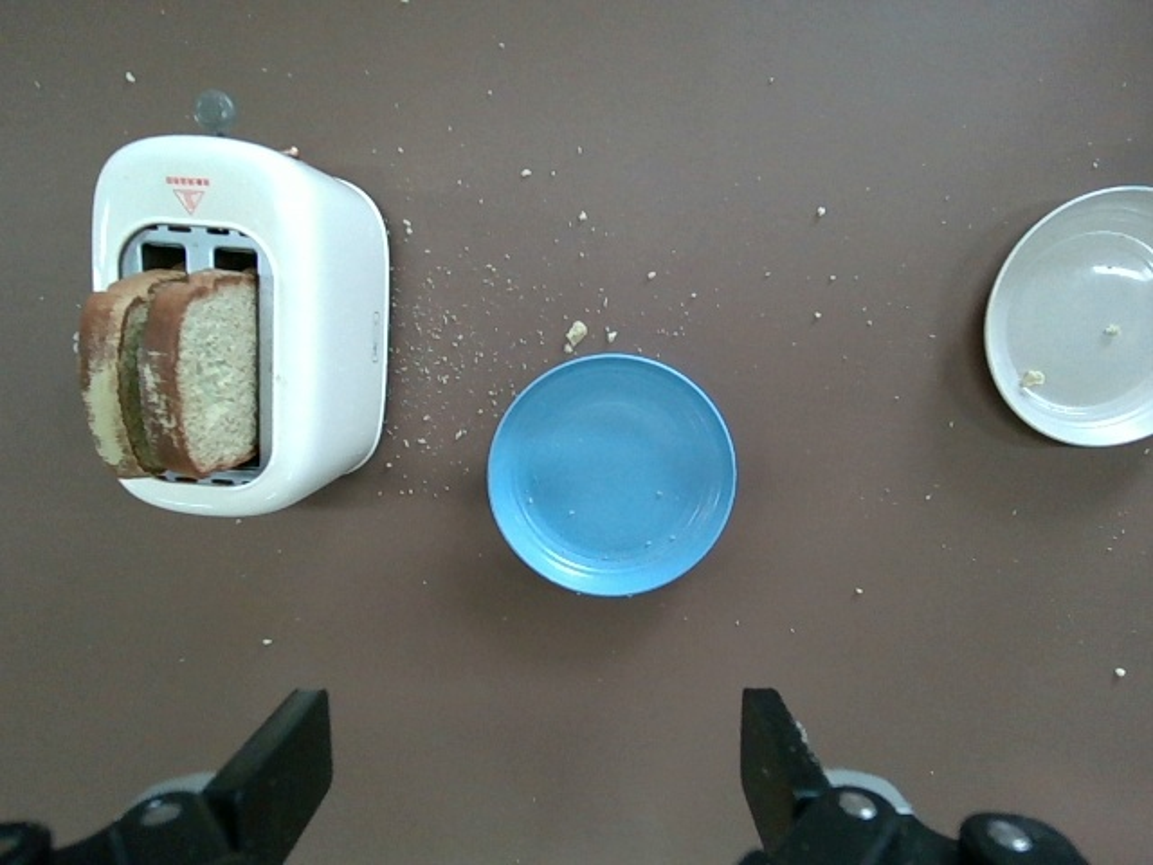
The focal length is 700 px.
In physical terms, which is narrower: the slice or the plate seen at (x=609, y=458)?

The slice.

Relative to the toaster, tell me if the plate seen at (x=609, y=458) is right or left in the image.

Right.

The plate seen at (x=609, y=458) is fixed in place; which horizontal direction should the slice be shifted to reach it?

Right.

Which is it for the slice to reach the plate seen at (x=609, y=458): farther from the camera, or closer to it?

Farther.

